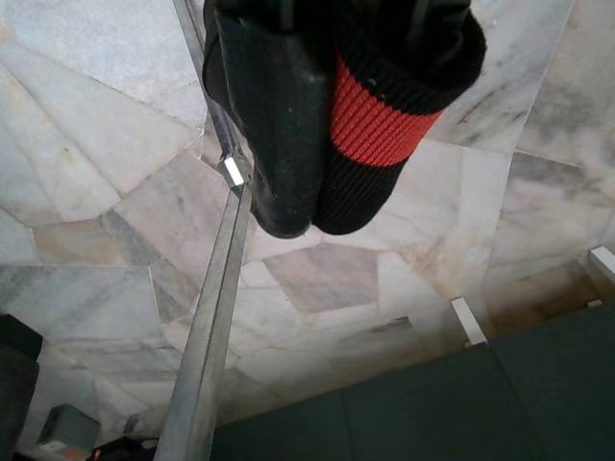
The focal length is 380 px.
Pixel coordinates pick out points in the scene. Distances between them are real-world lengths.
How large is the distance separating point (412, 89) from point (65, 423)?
149.3 cm

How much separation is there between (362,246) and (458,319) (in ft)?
1.155

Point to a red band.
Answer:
[382,128]

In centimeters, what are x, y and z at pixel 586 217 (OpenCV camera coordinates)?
(69.3, -4.1, 94.3)

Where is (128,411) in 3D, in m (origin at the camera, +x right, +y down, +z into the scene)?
(-0.600, 0.596, 1.280)

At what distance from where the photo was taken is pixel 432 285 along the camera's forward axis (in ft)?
3.415

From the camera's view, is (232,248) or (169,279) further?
(169,279)

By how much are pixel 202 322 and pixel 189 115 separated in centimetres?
60.9

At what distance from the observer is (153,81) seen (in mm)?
669

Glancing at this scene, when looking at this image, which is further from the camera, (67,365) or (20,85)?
(67,365)

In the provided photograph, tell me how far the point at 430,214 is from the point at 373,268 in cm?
19.9

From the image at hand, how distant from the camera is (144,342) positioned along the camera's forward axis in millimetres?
1081

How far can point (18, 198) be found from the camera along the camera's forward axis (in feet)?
2.593

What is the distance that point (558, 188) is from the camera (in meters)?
0.884

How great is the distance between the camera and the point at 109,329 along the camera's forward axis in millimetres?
1037

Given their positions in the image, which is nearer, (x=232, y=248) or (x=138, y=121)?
(x=232, y=248)

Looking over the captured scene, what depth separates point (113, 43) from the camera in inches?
24.82

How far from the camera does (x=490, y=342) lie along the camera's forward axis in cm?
86.1
